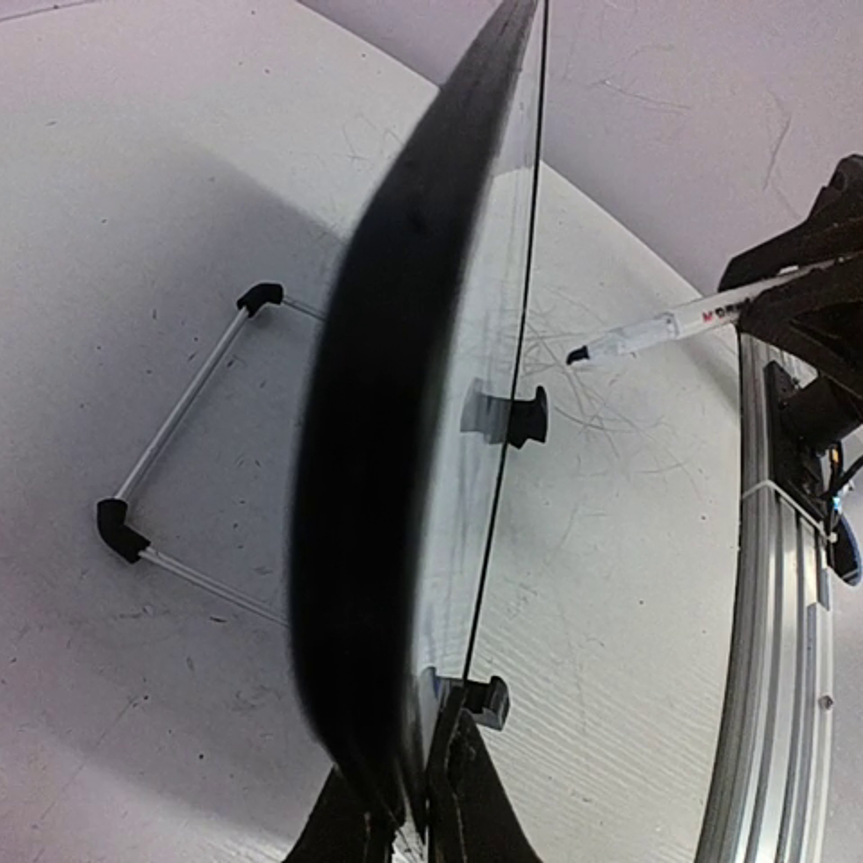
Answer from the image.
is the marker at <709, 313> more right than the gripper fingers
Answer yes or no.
yes

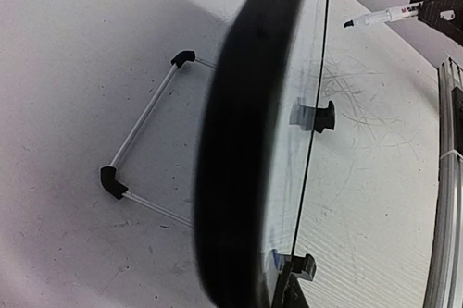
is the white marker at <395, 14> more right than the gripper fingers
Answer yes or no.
yes

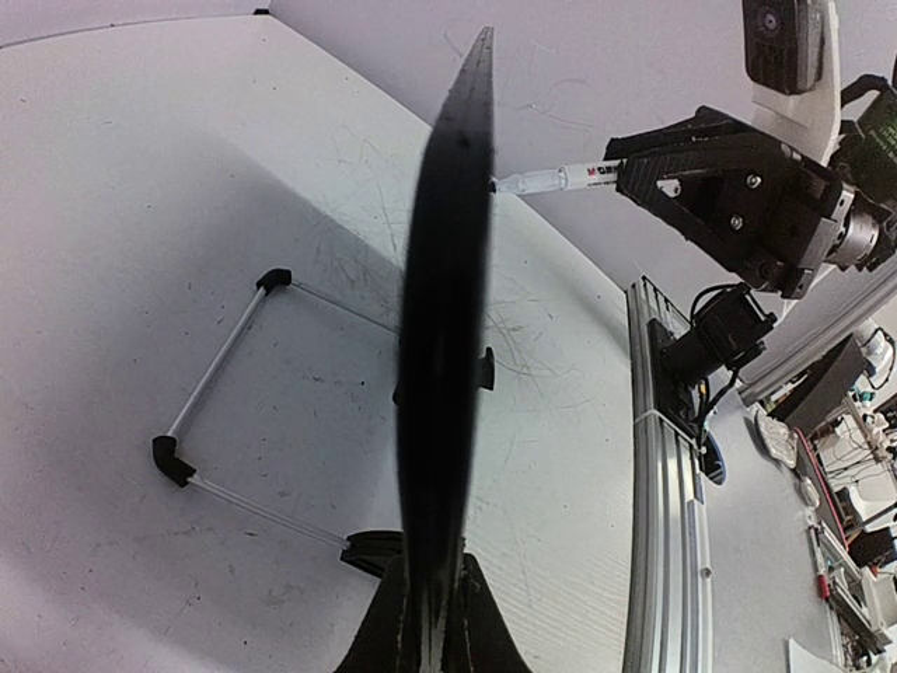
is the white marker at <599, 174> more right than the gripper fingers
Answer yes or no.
yes

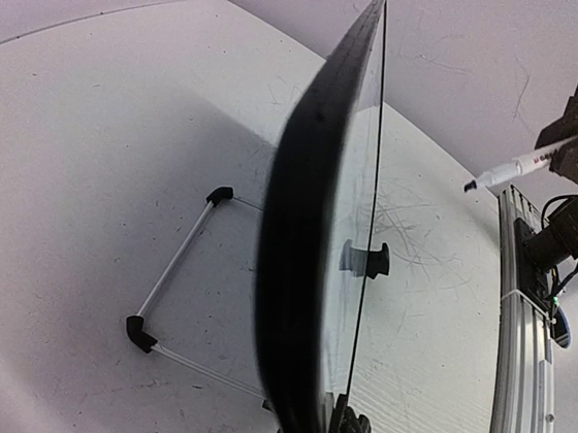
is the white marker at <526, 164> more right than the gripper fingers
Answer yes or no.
yes

